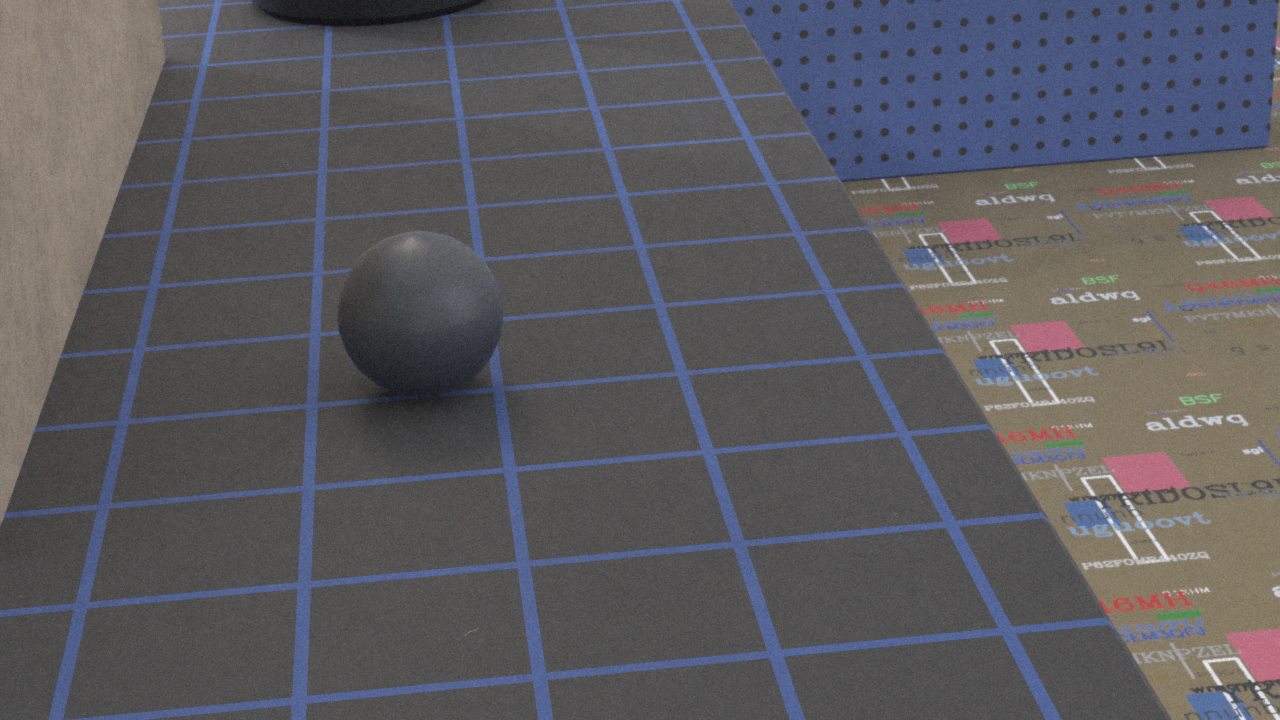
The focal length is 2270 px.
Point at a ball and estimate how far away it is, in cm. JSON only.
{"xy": [420, 314], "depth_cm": 52.7}
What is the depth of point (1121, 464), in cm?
190.4
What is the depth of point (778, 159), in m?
0.70
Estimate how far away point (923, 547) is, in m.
0.47
